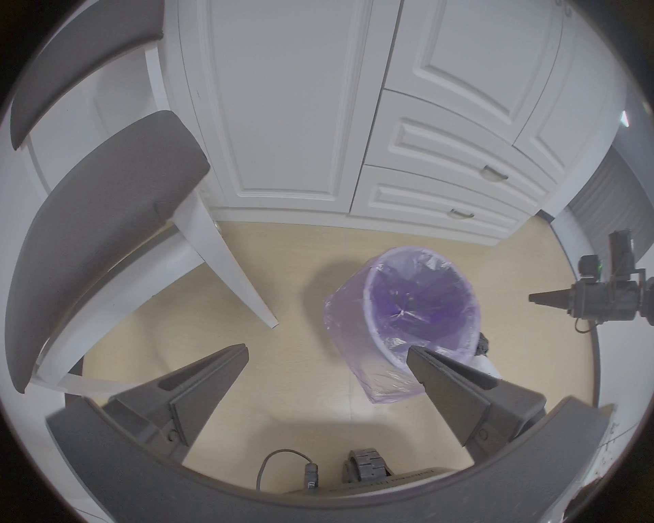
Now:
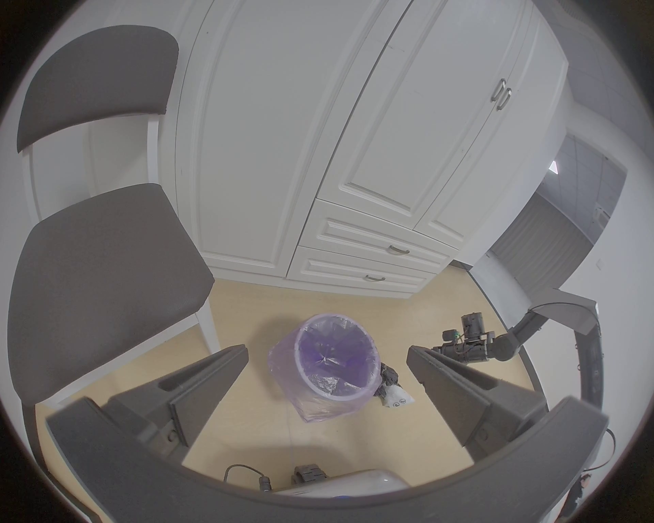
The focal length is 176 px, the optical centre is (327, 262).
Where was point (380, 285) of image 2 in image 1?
[466, 224]
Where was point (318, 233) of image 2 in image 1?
[391, 143]
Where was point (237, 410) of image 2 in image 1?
[289, 375]
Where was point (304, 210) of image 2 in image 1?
[368, 109]
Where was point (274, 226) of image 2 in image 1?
[329, 138]
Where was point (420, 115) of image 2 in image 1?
out of view
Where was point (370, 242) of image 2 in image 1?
[460, 159]
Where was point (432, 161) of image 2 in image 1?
out of view
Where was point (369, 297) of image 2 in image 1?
[450, 240]
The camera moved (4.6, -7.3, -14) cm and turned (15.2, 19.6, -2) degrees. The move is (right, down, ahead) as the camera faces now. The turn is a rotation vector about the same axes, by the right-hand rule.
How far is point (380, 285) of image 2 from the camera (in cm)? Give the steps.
Same point in image 1: (466, 224)
Lens distortion: too large to triangulate
Estimated depth ≈ 86.7 cm
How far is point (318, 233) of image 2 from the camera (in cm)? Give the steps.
Same point in image 1: (391, 143)
Lens distortion: too large to triangulate
Estimated depth ≈ 58.1 cm
